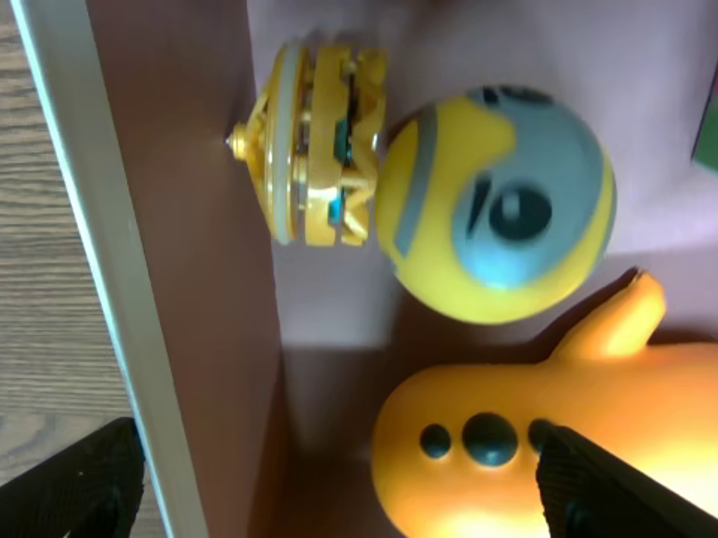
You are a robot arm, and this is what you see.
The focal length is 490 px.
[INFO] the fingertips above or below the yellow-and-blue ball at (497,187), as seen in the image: below
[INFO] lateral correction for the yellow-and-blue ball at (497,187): right
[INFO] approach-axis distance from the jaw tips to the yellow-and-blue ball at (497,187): 0.030m
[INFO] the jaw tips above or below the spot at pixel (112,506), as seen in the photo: above
